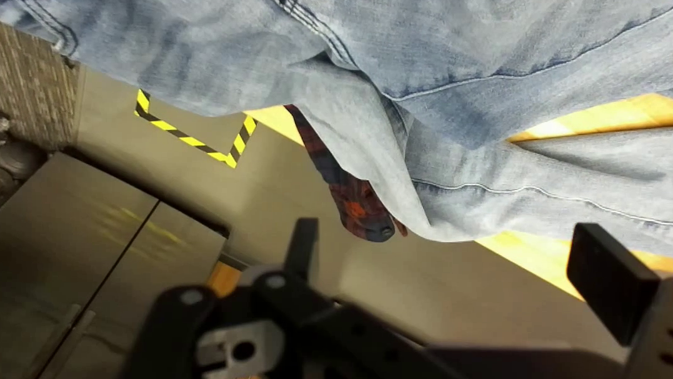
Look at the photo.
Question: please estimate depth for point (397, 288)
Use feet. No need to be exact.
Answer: Point (397, 288) appears at a camera distance of 8 feet.

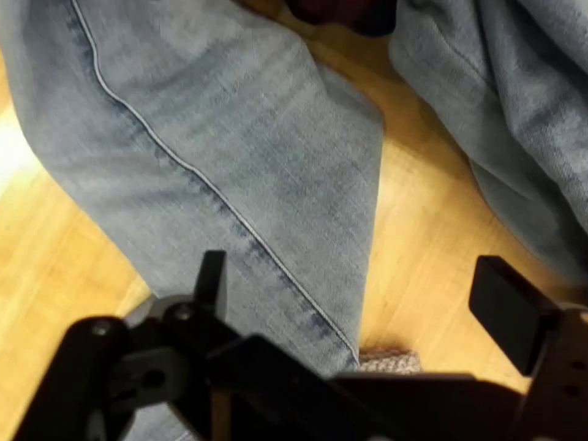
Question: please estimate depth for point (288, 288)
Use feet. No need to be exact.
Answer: Point (288, 288) appears at a camera distance of 1 foot.

